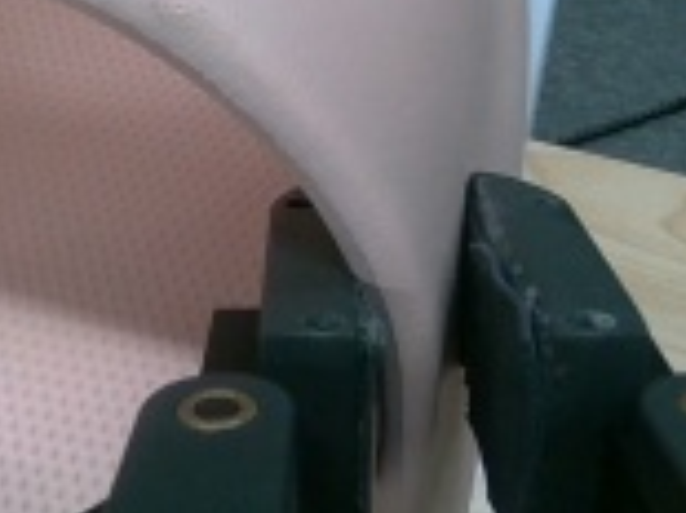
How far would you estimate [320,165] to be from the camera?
82mm

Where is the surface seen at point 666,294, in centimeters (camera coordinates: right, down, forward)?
(10.8, 1.2, 32.5)

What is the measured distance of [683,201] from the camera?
336 mm

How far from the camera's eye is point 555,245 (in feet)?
0.295

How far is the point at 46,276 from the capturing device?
0.171 meters

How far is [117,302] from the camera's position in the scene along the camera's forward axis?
0.563 ft

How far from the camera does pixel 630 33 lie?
1.127 meters

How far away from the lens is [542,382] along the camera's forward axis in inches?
3.01

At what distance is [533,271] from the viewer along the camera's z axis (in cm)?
8.4

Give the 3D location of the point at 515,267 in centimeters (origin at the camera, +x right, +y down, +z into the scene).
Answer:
(1.5, 0.1, 8.6)

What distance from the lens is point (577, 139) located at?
1.081 metres
